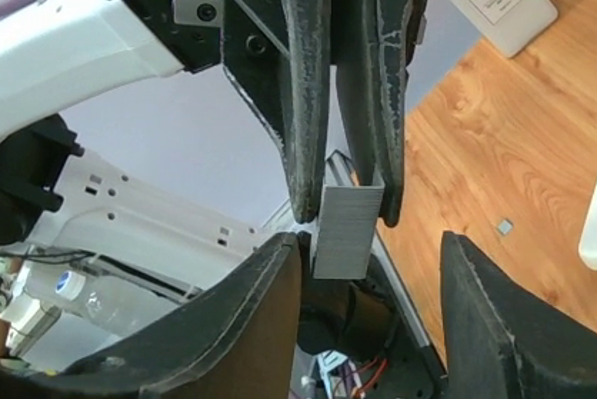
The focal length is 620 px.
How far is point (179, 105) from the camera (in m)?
0.762
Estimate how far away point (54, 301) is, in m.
0.737
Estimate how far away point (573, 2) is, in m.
0.669
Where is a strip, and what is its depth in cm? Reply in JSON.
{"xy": [347, 229], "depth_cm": 13.2}
